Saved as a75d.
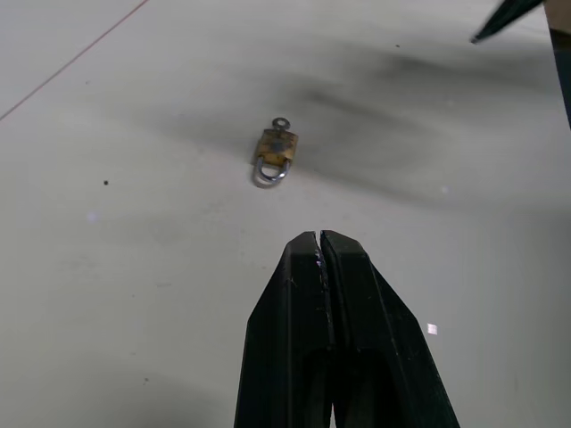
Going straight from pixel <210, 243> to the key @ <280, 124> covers 10.2 cm.
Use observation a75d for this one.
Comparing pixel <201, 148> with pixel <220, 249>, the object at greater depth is pixel <201, 148>.
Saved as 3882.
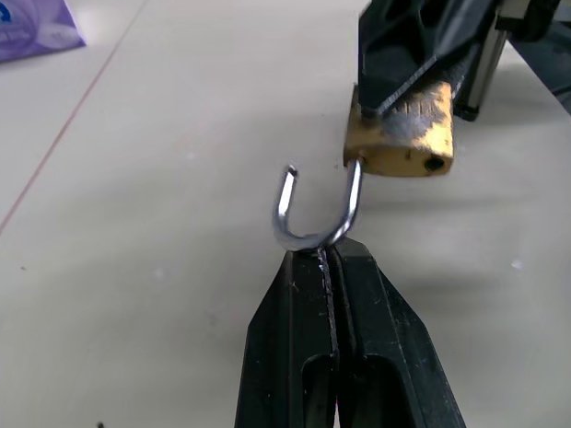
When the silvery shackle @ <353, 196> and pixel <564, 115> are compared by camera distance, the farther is pixel <564, 115>.
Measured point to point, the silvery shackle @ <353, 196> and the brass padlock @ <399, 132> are 1.9 cm apart.
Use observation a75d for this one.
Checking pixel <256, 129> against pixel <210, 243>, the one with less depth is pixel <210, 243>.
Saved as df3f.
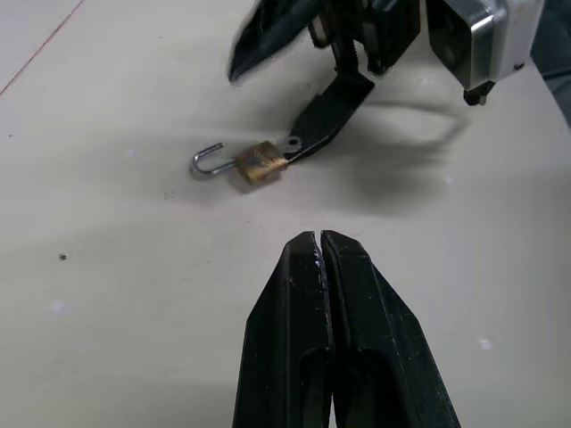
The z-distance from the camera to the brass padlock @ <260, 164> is 19.2 cm.
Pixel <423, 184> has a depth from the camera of 19.8 cm.
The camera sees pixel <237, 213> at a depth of 18.3 cm.
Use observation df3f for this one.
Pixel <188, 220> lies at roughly 18.0 cm from the camera.
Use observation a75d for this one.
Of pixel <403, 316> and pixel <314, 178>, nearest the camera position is pixel <403, 316>.
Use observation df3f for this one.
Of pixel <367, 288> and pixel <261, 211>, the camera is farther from pixel <261, 211>.
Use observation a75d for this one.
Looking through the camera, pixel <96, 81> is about 25.8 cm away.
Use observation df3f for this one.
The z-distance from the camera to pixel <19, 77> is 24.7 cm.
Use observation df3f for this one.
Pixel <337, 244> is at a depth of 8.2 cm.
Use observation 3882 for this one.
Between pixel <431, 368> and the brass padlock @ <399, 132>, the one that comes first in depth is pixel <431, 368>.
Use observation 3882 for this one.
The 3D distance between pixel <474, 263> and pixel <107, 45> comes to 38.5 cm.
